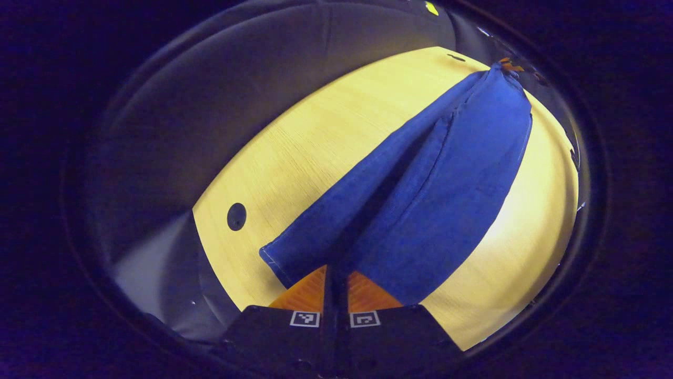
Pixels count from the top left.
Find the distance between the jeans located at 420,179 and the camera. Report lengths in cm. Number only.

19.1

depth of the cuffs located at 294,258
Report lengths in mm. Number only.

211

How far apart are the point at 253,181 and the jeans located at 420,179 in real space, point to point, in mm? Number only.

270

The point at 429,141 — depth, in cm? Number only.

20.2

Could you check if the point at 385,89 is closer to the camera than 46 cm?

yes

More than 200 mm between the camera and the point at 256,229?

yes

